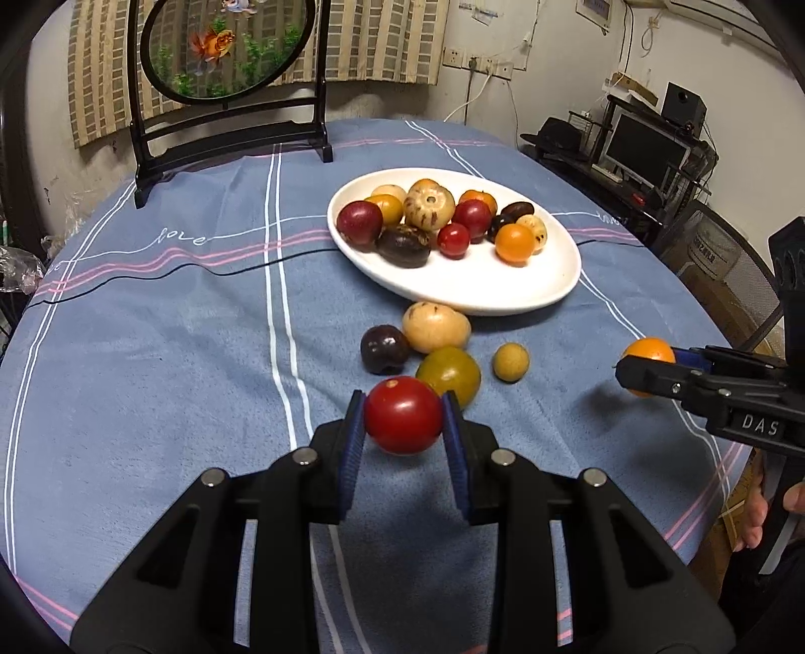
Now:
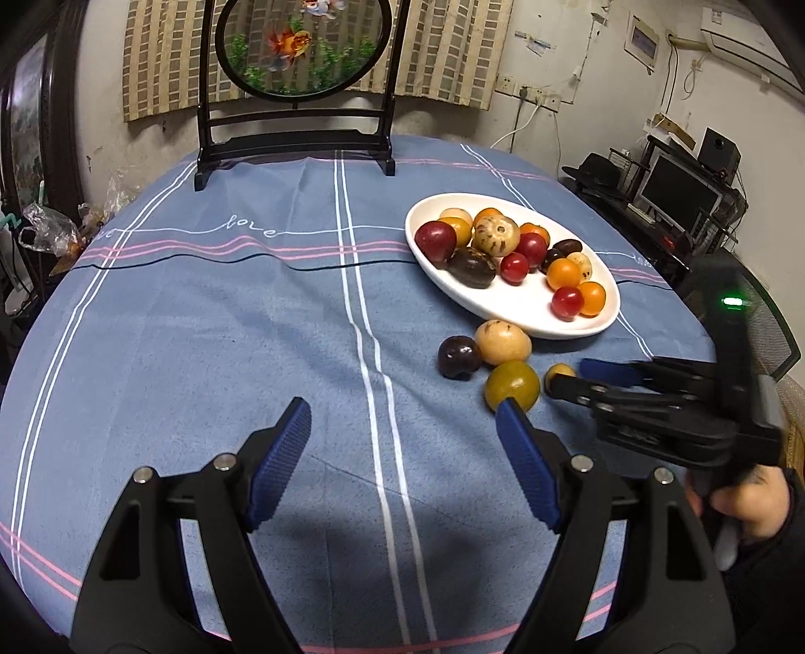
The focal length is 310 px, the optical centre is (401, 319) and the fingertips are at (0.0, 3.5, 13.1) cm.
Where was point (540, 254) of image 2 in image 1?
[483, 222]
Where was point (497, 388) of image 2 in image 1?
[426, 381]
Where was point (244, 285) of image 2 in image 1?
[167, 300]
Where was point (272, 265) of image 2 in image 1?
[195, 274]
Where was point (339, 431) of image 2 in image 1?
[257, 444]
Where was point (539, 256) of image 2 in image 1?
[482, 224]
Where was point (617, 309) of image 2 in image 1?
[577, 272]
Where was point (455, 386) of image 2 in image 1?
[381, 382]
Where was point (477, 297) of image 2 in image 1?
[403, 278]
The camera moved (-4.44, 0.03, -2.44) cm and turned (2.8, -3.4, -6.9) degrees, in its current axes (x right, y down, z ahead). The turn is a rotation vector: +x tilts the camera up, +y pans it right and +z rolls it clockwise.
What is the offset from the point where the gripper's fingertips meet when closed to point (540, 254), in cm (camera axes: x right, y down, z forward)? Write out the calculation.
In image 1: (483, 222)
Lens distortion: too large to triangulate
Depth ≈ 31.1 cm
Right of the camera ≈ 15.2 cm
Down from the camera ≈ -7.1 cm
Offset = (right, down, depth) - fingertips = (15.2, -7.1, 31.1) - (0.0, 3.5, 13.1) = (15.2, -10.6, 18.0) cm
Would the fingertips close on that exact spot? no
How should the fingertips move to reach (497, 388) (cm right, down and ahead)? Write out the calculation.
In image 1: (426, 381)
Lens distortion: too large to triangulate
Depth ≈ 19.1 cm
Right of the camera ≈ 6.2 cm
Down from the camera ≈ 4.5 cm
Offset = (right, down, depth) - fingertips = (6.2, 4.5, 19.1) - (0.0, 3.5, 13.1) = (6.2, 1.0, 6.0) cm
Would the fingertips close on that exact spot? no
